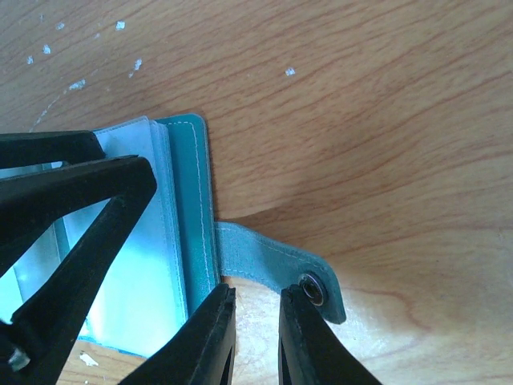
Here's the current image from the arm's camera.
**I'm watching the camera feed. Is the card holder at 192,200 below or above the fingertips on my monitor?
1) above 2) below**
1

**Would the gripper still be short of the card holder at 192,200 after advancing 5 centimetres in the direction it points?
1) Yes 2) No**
2

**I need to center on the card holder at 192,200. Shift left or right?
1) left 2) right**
1

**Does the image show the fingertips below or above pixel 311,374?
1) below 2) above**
2

